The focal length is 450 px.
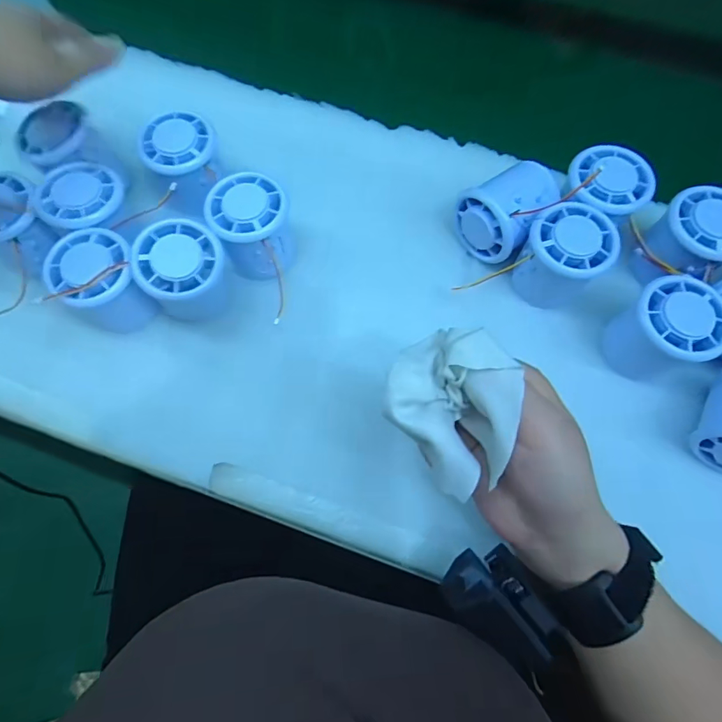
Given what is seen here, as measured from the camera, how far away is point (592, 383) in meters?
0.331

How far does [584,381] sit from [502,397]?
0.179 meters

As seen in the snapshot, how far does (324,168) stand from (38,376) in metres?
0.274

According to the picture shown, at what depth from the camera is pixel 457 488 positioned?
205 mm

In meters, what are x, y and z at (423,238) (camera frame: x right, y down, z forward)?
(0.050, -0.098, 0.363)

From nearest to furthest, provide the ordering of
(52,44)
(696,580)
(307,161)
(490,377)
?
(490,377), (52,44), (696,580), (307,161)

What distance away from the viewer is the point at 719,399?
293 mm

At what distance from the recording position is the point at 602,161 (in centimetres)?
31.3

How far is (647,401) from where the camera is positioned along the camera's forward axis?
31.1cm

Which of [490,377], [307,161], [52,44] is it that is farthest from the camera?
[307,161]

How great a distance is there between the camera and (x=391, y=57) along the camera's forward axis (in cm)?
97.6

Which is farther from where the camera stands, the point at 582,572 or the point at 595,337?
the point at 595,337

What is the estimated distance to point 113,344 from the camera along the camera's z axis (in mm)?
340

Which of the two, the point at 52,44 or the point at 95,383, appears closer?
the point at 52,44

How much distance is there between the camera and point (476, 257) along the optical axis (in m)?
0.346

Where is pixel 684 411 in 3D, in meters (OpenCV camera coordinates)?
(0.216, 0.034, 0.301)

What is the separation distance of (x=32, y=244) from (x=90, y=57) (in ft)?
0.427

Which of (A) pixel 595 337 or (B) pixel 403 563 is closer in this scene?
(B) pixel 403 563

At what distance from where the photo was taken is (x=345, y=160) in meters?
0.383

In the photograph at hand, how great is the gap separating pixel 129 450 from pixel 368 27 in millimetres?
930

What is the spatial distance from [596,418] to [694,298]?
10.3 cm

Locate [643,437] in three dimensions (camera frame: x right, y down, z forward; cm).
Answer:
(19.5, 5.3, 31.1)

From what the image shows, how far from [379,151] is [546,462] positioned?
30.6cm
